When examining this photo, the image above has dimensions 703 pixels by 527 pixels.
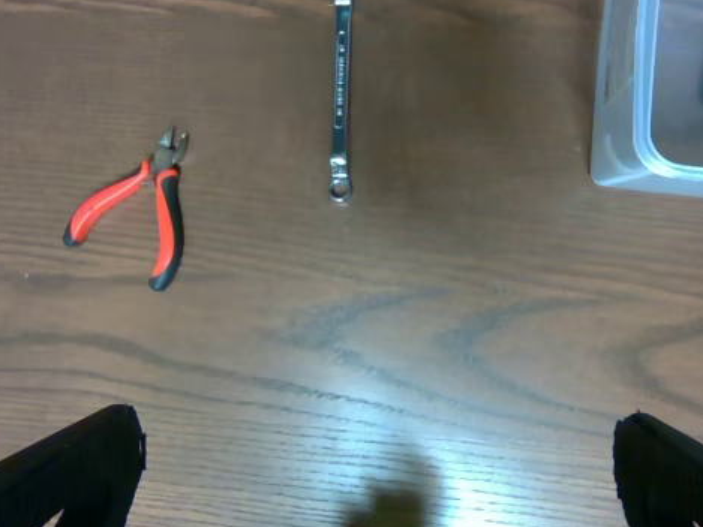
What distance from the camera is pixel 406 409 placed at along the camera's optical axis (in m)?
0.321

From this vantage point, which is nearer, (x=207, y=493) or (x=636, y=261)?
(x=636, y=261)

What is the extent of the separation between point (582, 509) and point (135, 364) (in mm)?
315

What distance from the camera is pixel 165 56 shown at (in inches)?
13.66

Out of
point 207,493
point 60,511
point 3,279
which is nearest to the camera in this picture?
point 60,511

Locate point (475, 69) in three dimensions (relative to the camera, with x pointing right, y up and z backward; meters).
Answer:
(0.083, 0.130, -0.320)

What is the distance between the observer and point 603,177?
0.292 metres

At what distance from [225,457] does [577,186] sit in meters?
0.298

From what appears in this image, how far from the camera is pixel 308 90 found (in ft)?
1.096

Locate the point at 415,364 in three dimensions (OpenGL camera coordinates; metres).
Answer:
(0.043, -0.067, -0.321)

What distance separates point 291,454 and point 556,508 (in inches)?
7.01

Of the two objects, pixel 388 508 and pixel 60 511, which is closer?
pixel 60 511

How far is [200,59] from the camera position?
1.128 ft

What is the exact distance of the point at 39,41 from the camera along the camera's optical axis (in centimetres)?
35.9

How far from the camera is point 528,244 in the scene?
1.030ft

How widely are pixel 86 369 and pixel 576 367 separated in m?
0.334

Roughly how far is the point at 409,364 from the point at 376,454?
6.4cm

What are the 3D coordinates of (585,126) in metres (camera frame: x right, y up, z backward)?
(0.154, 0.090, -0.311)

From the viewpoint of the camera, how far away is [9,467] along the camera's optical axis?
0.230 ft

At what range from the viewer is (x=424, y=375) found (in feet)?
1.049

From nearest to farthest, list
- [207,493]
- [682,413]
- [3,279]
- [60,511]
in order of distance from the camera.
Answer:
[60,511]
[682,413]
[207,493]
[3,279]

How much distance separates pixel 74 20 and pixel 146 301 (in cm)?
20.8

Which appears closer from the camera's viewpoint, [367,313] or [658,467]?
[658,467]
